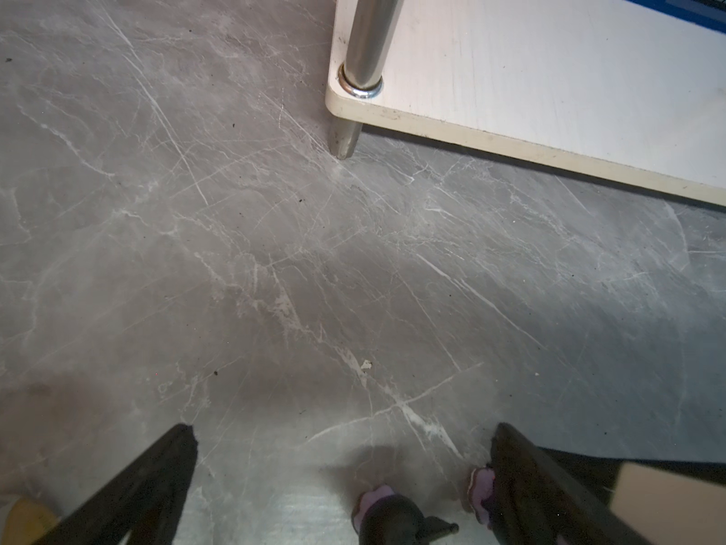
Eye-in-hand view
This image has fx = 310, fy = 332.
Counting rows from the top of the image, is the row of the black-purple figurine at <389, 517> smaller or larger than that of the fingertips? larger
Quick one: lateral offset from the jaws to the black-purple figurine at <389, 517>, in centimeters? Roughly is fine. 2 cm right
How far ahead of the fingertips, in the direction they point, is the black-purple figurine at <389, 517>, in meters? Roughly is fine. about 0.02 m
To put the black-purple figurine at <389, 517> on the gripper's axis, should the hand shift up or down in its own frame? down
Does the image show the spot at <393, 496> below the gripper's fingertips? yes
